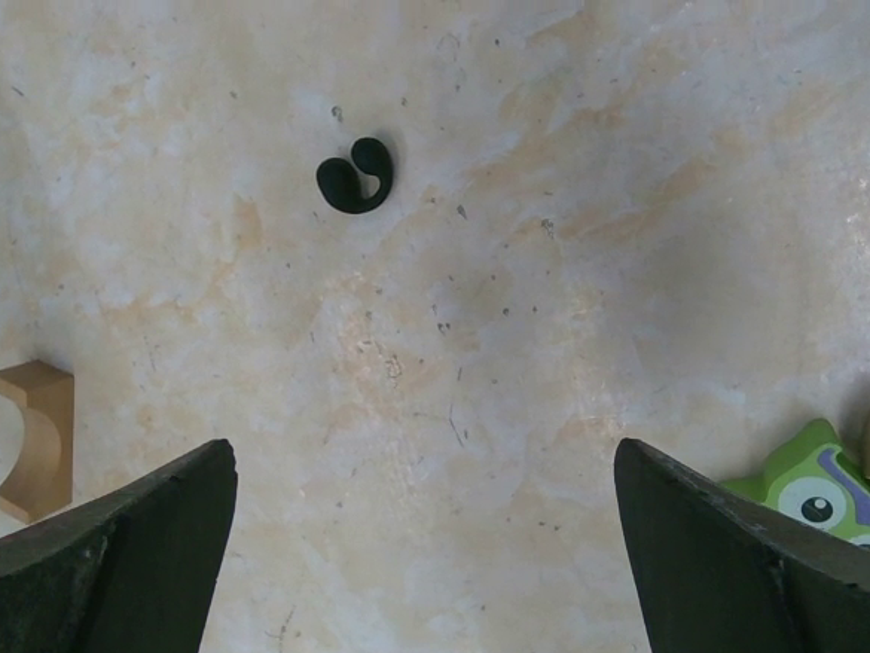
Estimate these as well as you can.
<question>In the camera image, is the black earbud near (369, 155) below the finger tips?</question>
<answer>no</answer>
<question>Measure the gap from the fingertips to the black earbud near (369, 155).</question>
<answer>11.2 centimeters</answer>
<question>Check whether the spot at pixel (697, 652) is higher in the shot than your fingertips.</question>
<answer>no</answer>
